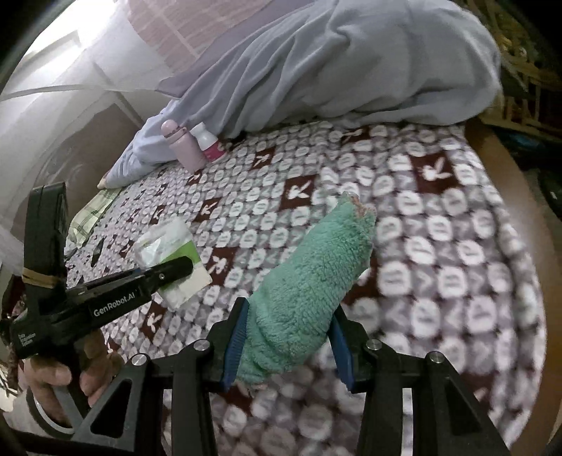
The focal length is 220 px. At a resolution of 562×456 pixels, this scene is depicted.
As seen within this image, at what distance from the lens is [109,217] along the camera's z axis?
83.2 centimetres

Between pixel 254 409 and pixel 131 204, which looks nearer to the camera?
pixel 254 409

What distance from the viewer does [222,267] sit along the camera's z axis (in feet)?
0.903

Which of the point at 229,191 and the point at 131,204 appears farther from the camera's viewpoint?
the point at 131,204

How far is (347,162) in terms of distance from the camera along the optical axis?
0.821 feet

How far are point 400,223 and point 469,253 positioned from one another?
7.1 cm

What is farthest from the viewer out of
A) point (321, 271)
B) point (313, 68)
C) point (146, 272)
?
point (313, 68)

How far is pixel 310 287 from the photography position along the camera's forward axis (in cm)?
9.9

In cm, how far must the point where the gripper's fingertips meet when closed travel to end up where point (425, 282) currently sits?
10.6

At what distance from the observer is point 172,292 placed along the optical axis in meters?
0.182

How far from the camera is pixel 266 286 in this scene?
0.113 metres

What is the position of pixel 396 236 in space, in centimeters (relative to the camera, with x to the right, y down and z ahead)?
(9.8, -1.1, 17.0)

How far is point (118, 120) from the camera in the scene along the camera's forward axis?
127.0cm

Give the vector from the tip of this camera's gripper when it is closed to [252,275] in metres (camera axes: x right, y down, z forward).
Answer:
(-0.036, -0.007, 0.113)

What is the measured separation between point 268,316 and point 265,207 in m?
0.222

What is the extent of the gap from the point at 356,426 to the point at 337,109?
14.95 inches

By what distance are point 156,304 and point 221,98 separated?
1.362ft

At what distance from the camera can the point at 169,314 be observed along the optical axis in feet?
0.883

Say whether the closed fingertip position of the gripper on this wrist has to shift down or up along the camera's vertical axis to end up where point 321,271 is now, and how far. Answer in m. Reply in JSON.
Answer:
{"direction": "up", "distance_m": 0.026}

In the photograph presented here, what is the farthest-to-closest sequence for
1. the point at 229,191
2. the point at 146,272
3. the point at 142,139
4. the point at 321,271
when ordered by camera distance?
the point at 142,139 > the point at 229,191 > the point at 146,272 > the point at 321,271

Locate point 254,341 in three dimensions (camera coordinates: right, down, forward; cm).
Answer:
(-1.5, 4.7, 10.2)

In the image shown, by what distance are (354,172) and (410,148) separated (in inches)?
3.08

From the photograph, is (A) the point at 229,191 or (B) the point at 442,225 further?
(A) the point at 229,191

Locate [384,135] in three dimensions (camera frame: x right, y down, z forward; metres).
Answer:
(0.136, -0.152, 0.239)

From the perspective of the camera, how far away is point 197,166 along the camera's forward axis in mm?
528

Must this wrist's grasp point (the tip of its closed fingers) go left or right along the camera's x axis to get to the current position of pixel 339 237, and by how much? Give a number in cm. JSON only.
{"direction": "right", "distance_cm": 2.6}

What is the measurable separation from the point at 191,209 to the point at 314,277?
1.298 feet
